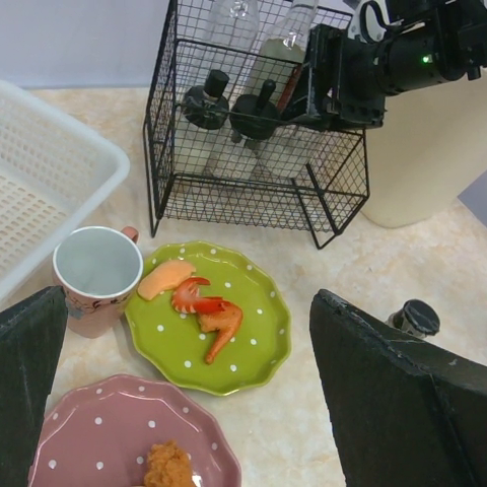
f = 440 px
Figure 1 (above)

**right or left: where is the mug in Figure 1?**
left

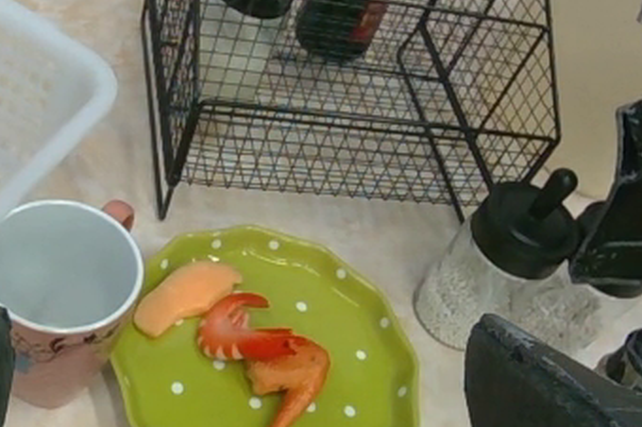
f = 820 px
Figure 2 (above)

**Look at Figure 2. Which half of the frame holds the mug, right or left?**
left

